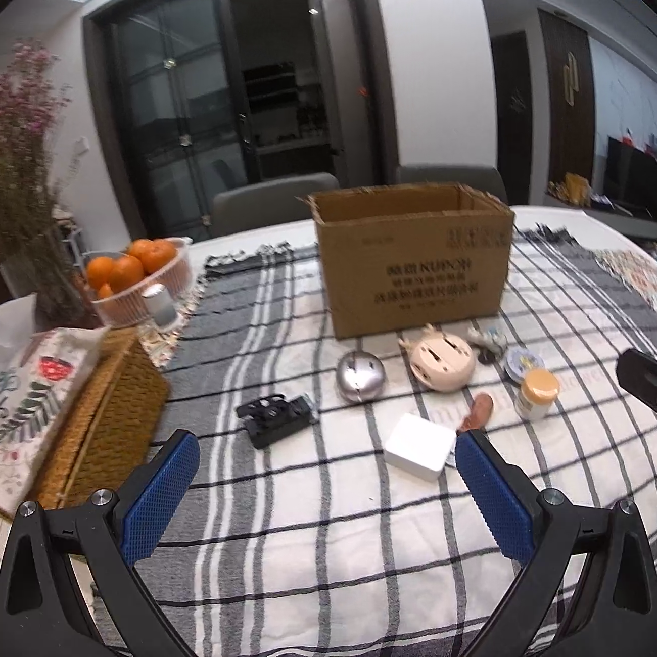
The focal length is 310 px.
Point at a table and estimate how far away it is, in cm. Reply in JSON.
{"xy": [331, 556], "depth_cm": 20.1}
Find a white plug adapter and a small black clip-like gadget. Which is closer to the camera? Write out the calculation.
White plug adapter: pixel (417, 447), depth ≈ 24.3 cm
Small black clip-like gadget: pixel (276, 413), depth ≈ 28.4 cm
Compare the depths: 24.3 < 28.4
Closer: white plug adapter
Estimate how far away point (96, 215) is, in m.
1.358
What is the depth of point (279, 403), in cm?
28.8
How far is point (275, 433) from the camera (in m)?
0.284
